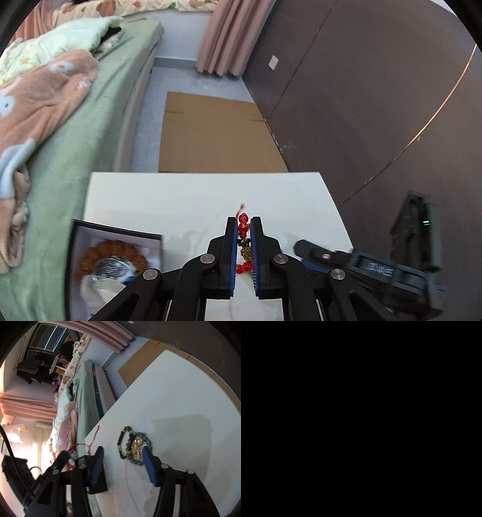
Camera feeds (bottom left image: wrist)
Distance between the white table at x=188, y=393 and pixel x=168, y=452 please
Answer:
10.1cm
Identify whichever of the white table at x=188, y=393 and pixel x=115, y=436 lies farther from the camera.
Answer:
pixel x=115, y=436
Give the 3D distance separating pixel x=118, y=442 and pixel x=182, y=402.
Answer:
16.0cm
In this image, which is closer: pixel x=164, y=450 or pixel x=118, y=442?
Answer:
pixel x=164, y=450
So how far away from us is pixel x=182, y=402 in this picture?
Answer:
12.3cm
which one is more distant pixel x=169, y=419 or pixel x=66, y=417
Answer:
pixel x=66, y=417
Is distance camera to pixel x=168, y=452 smaller than 5.8cm?
Answer:
no
